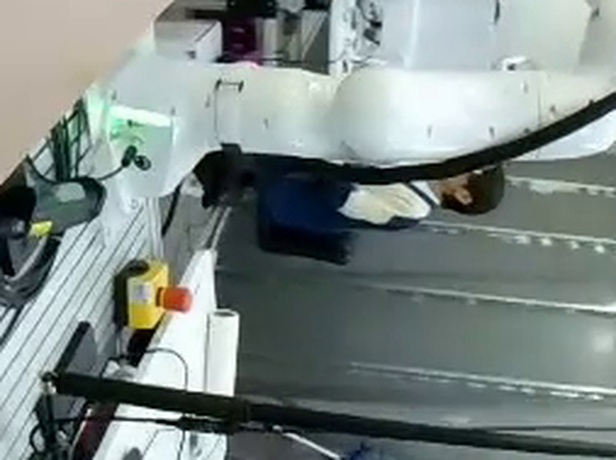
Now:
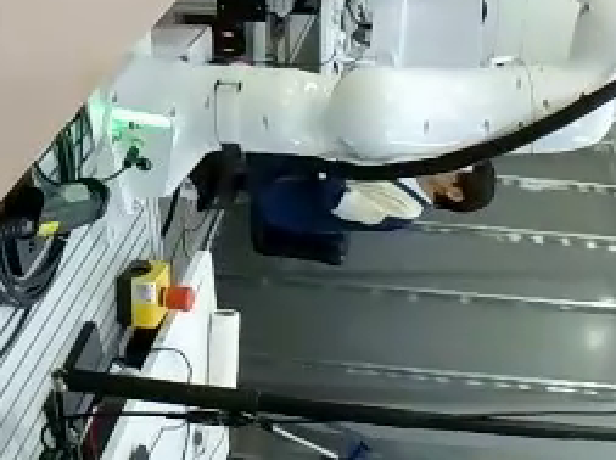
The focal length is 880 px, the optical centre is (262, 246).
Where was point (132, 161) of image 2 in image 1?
[131, 160]
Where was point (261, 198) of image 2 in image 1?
[268, 195]
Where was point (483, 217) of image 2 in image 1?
[491, 219]
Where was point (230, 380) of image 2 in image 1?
[227, 383]
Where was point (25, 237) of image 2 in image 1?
[17, 236]
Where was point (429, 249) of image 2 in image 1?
[436, 250]
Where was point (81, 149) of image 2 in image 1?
[78, 147]
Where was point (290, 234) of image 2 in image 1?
[297, 233]
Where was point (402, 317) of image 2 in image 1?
[407, 318]
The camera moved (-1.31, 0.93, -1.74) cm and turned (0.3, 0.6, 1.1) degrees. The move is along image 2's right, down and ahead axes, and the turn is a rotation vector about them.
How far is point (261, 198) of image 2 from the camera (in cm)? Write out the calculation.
Same point in image 1: (268, 195)
Lens distortion: small
With the camera's turn undone = (268, 195) rotated by (-0.3, -0.6, -1.1) degrees = (258, 200)
Parallax in x = 258 − 261 = -3 px, too small to triangulate
Estimated depth ≈ 339.0 cm
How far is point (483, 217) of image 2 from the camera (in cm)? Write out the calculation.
Same point in image 1: (491, 219)
Lens distortion: small
With the camera's turn undone = (491, 219) rotated by (-0.3, -0.6, -1.1) degrees = (481, 219)
Parallax in x = 481 − 483 = -2 px, too small to triangulate
Estimated depth ≈ 451.2 cm
